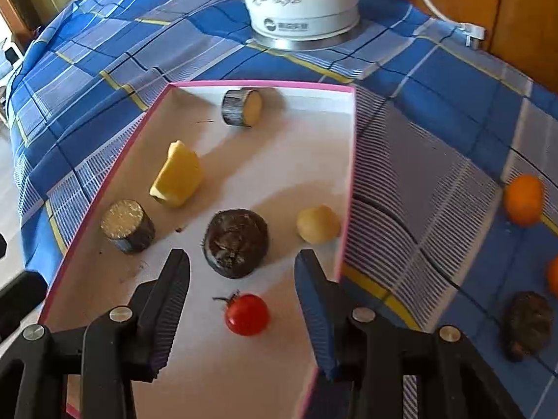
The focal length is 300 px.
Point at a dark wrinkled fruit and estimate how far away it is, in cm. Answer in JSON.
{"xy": [235, 244], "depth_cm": 18.0}
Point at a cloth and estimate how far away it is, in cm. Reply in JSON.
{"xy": [450, 122], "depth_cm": 22.8}
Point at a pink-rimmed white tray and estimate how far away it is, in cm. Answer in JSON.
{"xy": [227, 404], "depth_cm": 14.3}
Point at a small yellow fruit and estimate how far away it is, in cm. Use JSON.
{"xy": [317, 224], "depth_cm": 18.1}
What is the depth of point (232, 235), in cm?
18.4
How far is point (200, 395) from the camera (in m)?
0.148
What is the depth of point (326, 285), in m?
0.092
